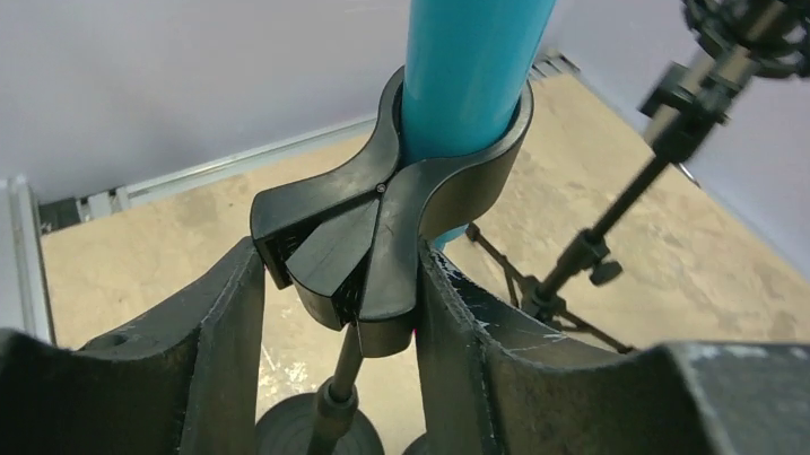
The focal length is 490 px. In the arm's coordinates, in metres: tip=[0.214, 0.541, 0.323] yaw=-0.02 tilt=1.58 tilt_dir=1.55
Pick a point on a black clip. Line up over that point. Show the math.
Black clip: pixel (389, 242)
Where the gripper would land: (338, 277)
Gap right in the image ~ 0.011 m
Gap up in the image ~ -0.008 m (as if seen from straight overhead; perspective puts the point's pixel above the landing spot)
Image right, in the arm's axes = (cos(yaw), sin(yaw)) = (cos(-0.02), sin(-0.02)) = (1.000, -0.020)
Image up, in the arm's axes = (-sin(yaw), cos(yaw)) = (0.020, 1.000)
Move = gap right * image right + gap up * image up = 0.011 * (1.000, -0.020) + (-0.008) * (0.020, 1.000) = (0.011, -0.008) m
Target = tip + move = (0.214, 0.541) + (0.011, -0.008) = (0.225, 0.533) m
Distance to move = sqrt(0.011**2 + (-0.008)**2) = 0.014 m
Lined up before moving (within 0.02 m)? 0.014 < 0.02, so yes
